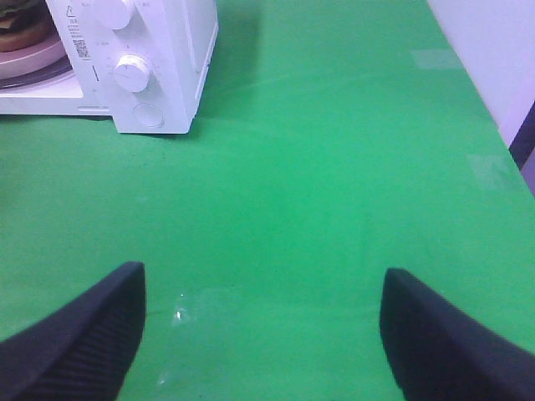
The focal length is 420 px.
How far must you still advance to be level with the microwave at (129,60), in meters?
0.364 m more.
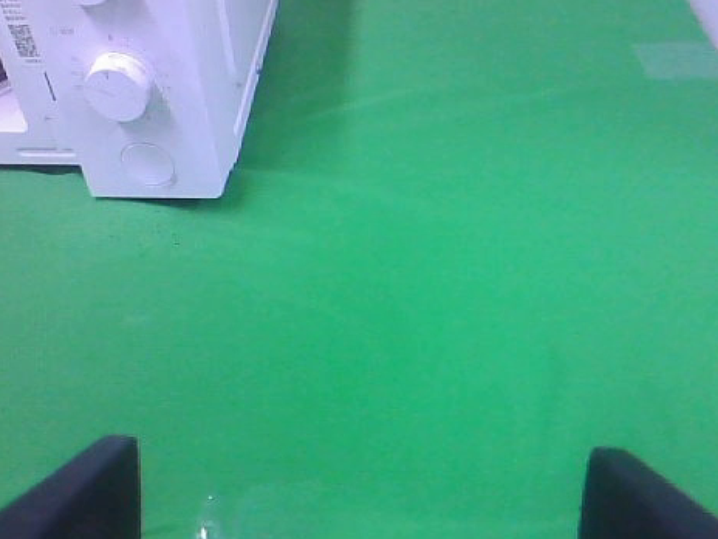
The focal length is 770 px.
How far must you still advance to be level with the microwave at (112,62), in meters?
0.364 m more.
